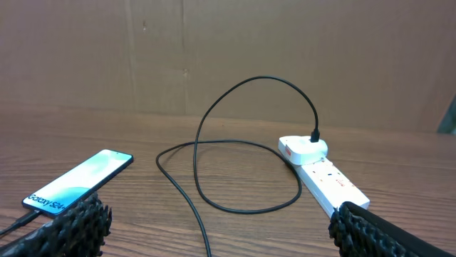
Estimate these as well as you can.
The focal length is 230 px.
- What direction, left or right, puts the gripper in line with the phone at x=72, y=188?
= left
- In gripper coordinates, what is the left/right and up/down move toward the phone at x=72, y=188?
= 24.1 centimetres to the left, 16.3 centimetres down
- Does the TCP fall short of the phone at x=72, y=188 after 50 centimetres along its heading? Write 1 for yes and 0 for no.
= 0
